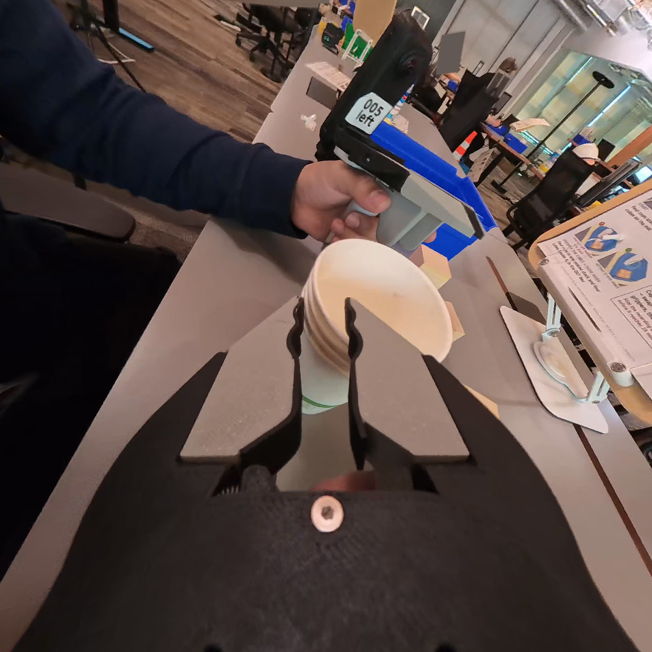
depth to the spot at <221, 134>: 31 centimeters
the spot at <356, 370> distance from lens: 9 centimeters
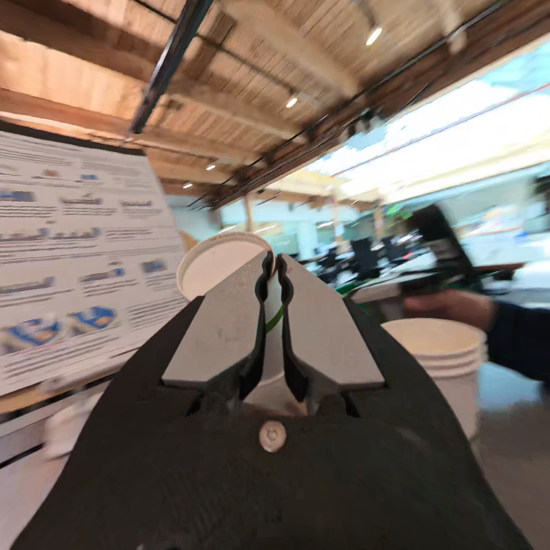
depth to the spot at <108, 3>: 207 centimeters
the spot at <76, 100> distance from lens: 305 centimeters
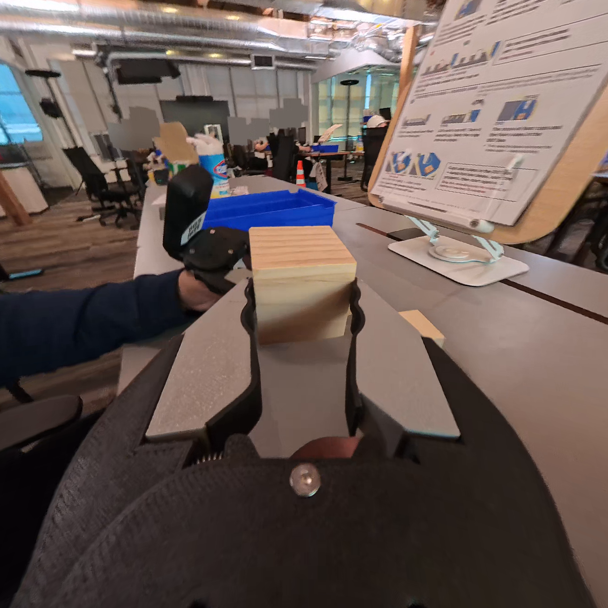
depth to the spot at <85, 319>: 32 centimeters
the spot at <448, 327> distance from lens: 34 centimeters
